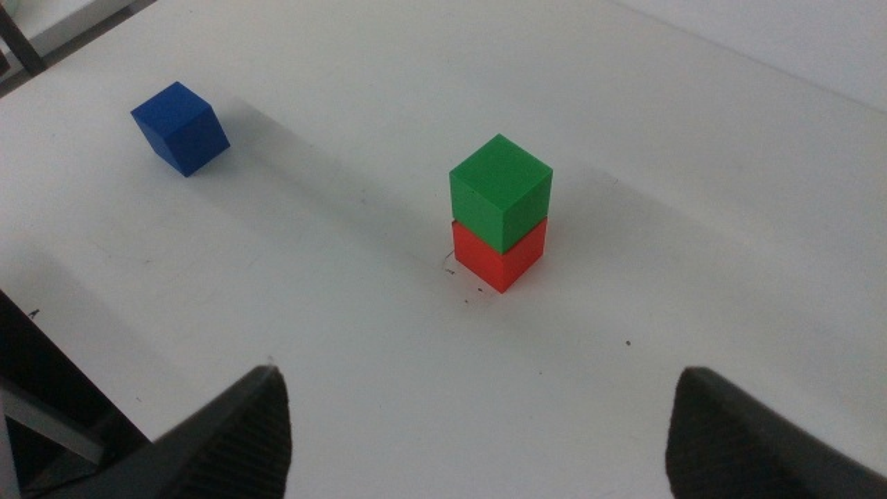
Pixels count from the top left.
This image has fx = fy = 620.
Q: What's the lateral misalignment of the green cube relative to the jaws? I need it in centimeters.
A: right: 3.1
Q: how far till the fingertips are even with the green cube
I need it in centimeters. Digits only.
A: 30.3
